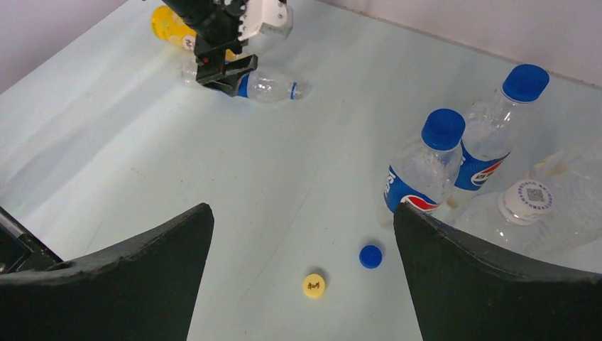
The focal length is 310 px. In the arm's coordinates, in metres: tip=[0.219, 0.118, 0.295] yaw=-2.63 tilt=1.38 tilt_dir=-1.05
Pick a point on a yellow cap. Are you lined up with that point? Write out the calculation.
Yellow cap: at (314, 284)
Going straight down, the gripper lands at: (321, 287)
Error right in the image ≈ -0.009 m
Error up in the image ≈ 0.004 m
Image right, in the arm's axes = (cos(yaw), sin(yaw)) = (cos(-2.63), sin(-2.63)) = (-0.872, -0.490)
Image up, in the arm's axes = (-sin(yaw), cos(yaw)) = (0.490, -0.872)
Move = error right × image right + error up × image up = -0.009 × (-0.872, -0.490) + 0.004 × (0.490, -0.872) = (0.010, 0.001) m
New position = tip + move = (0.219, 0.118) + (0.010, 0.001) = (0.229, 0.119) m
Length of the move = √(0.010² + 0.001²) = 0.010 m
Lined up (within 0.02 m)? 0.010 < 0.02, so yes
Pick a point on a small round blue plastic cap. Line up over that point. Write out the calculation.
Small round blue plastic cap: at (370, 255)
Going straight down, the gripper lands at: (321, 287)
Error right in the image ≈ 0.067 m
Error up in the image ≈ 0.040 m
Image right, in the arm's axes = (cos(yaw), sin(yaw)) = (cos(-2.63), sin(-2.63)) = (-0.872, -0.490)
Image up, in the arm's axes = (-sin(yaw), cos(yaw)) = (0.490, -0.872)
Move = error right × image right + error up × image up = 0.067 × (-0.872, -0.490) + 0.040 × (0.490, -0.872) = (-0.039, -0.068) m
New position = tip + move = (0.219, 0.118) + (-0.039, -0.068) = (0.180, 0.050) m
Length of the move = √((-0.039)² + (-0.068)²) = 0.078 m
Already lined up (within 0.02 m)? 0.078 ≥ 0.02, so no
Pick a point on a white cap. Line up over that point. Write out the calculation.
White cap: at (525, 202)
Going straight down, the gripper lands at: (321, 287)
Error right in the image ≈ 0.159 m
Error up in the image ≈ 0.029 m
Image right, in the arm's axes = (cos(yaw), sin(yaw)) = (cos(-2.63), sin(-2.63)) = (-0.872, -0.490)
Image up, in the arm's axes = (-sin(yaw), cos(yaw)) = (0.490, -0.872)
Move = error right × image right + error up × image up = 0.159 × (-0.872, -0.490) + 0.029 × (0.490, -0.872) = (-0.124, -0.103) m
New position = tip + move = (0.219, 0.118) + (-0.124, -0.103) = (0.095, 0.015) m
Length of the move = √((-0.124)² + (-0.103)²) = 0.161 m
Already lined up (within 0.02 m)? 0.161 ≥ 0.02, so no
